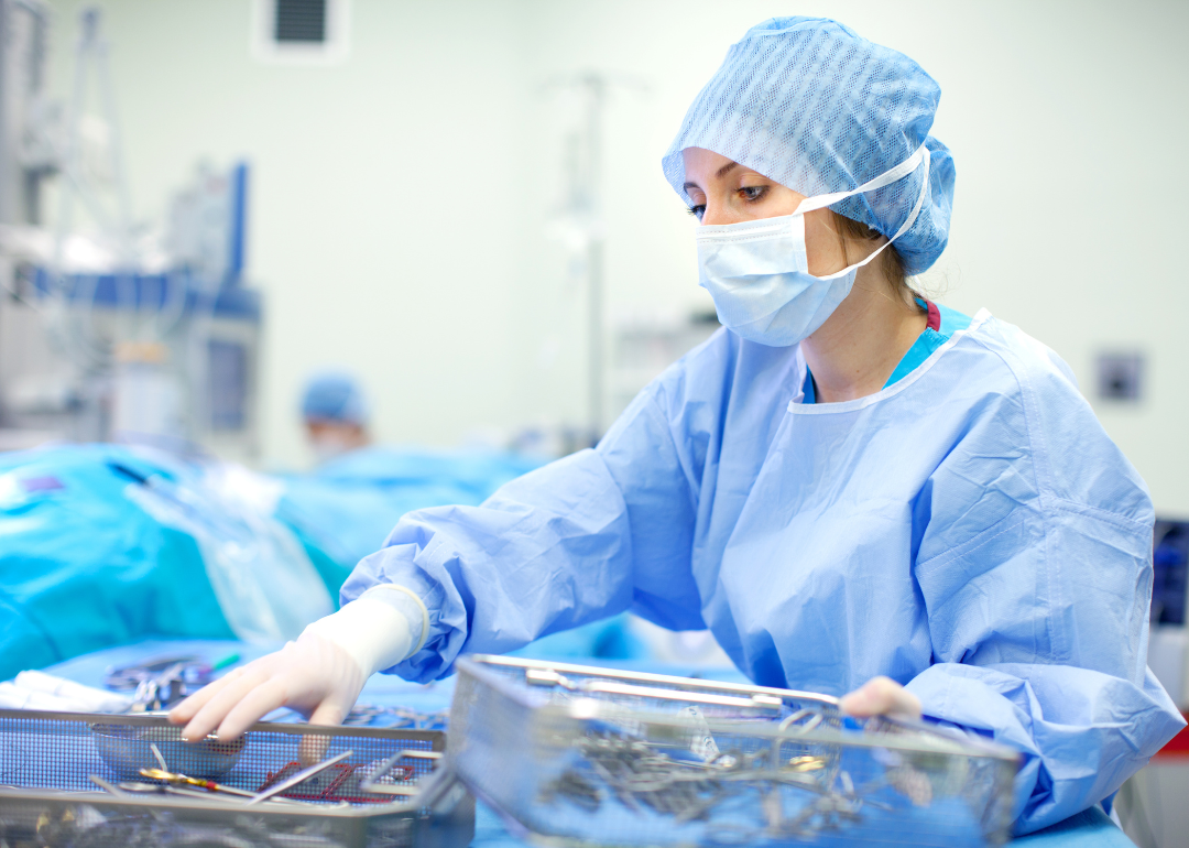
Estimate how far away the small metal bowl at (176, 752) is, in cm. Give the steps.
Endpoints: (94, 739), (244, 746)
Real size ≈ 12.3 cm
Apparent size = sqrt((244 - 94)^2 + (746 - 739)^2) = 150 px
Focal length ≈ 840 px
Distance = focal length * real size / apparent size = 840 * 12.3 / 150 = 68.9 cm
